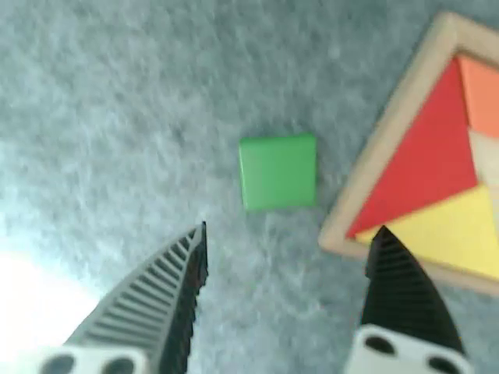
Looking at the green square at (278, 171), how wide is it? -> 3.4 cm.
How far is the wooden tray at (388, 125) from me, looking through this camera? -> 14.9 cm.
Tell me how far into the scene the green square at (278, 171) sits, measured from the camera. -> 15.8 cm.
